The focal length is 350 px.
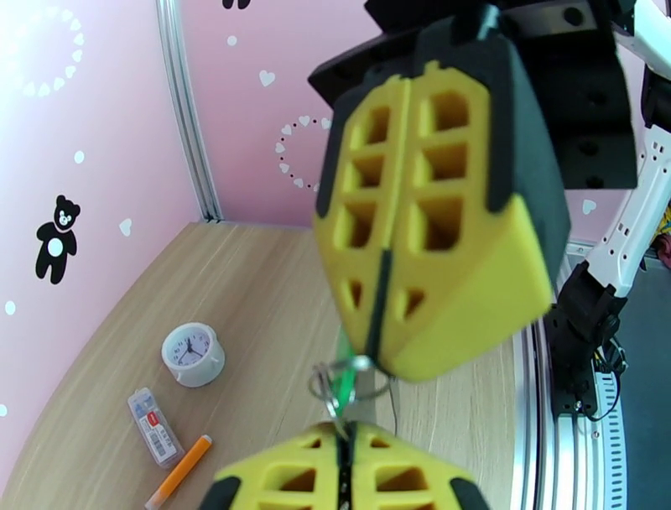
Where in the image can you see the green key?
(340, 381)

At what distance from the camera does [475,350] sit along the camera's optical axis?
0.063m

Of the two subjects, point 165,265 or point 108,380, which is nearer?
point 108,380

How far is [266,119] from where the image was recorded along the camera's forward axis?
2.223 feet

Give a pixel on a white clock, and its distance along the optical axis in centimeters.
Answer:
(194,353), 44.6 centimeters

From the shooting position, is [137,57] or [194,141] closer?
[137,57]

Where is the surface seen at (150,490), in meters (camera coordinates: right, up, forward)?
(-0.238, -0.280, 0.304)

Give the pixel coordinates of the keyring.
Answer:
(360,364)

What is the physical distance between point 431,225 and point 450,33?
0.048 m

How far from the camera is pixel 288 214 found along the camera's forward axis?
0.813m

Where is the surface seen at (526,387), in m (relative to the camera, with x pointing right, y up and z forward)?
(0.236, -0.162, 0.386)

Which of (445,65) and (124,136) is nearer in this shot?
(445,65)

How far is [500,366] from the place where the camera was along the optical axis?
0.418 meters

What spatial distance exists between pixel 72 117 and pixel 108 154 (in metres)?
0.120

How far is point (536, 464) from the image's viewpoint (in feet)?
0.993

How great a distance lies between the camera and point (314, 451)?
0.236ft

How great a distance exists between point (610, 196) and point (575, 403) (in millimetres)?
442

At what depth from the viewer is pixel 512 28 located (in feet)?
0.217

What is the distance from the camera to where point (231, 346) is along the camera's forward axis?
1.596 feet

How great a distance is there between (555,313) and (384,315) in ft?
1.662
